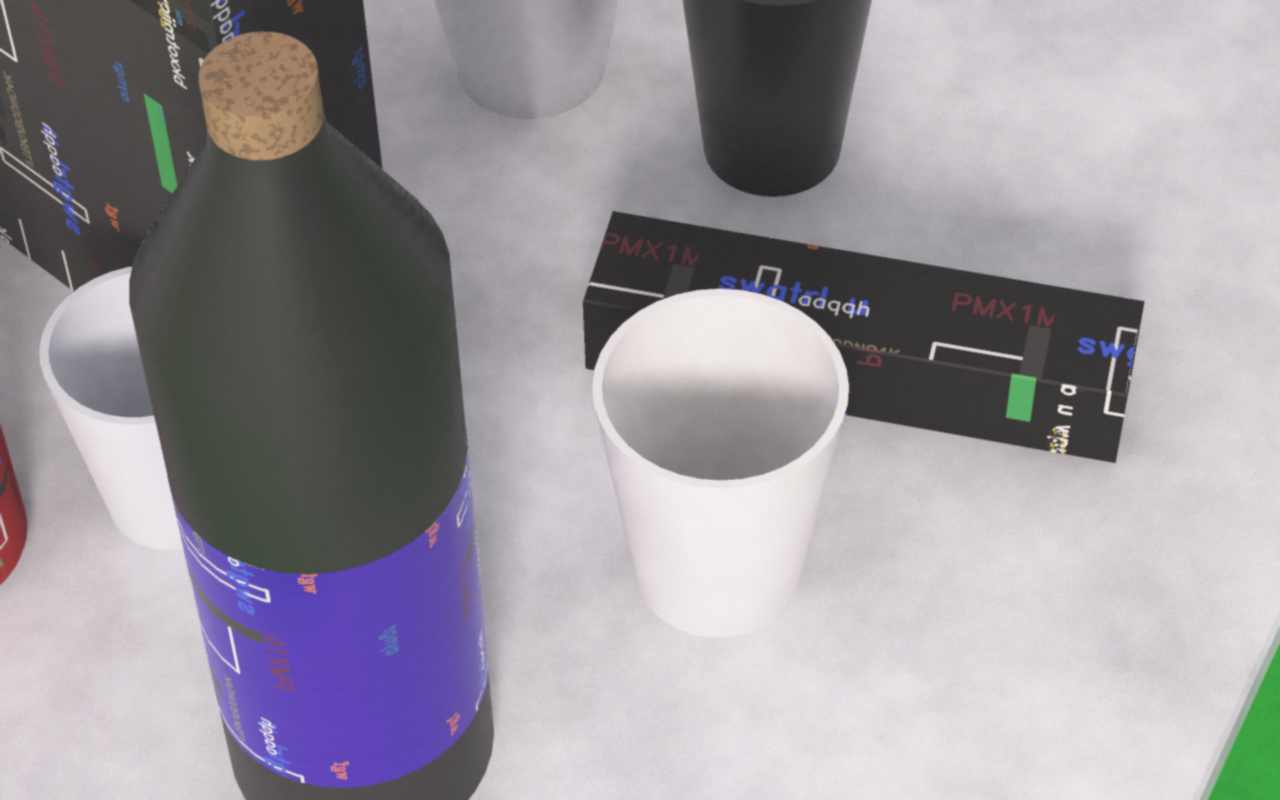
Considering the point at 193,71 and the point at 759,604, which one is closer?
the point at 193,71

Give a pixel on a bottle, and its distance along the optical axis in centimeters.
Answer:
(316, 447), 81.4 centimeters

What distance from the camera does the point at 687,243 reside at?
1090 mm

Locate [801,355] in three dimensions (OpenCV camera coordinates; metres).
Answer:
(0.053, -0.015, 0.995)

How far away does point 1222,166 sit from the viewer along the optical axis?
3.818 ft

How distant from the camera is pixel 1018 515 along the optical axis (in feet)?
3.481

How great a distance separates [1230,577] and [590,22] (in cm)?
31.9

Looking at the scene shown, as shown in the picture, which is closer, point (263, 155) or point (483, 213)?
point (263, 155)

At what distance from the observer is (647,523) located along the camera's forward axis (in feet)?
3.218

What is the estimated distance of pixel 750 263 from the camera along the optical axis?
1.084 meters

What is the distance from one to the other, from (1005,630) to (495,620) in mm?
174

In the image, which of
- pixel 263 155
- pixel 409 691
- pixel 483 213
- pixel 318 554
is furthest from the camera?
pixel 483 213

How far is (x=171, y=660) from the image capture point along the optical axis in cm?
102.7

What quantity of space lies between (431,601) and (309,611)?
0.040m

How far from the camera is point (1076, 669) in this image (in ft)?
3.348

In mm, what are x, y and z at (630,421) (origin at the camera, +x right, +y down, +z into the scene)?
(-3, 7, 1009)

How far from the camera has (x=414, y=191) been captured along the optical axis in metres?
1.161

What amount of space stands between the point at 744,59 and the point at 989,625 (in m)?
0.224
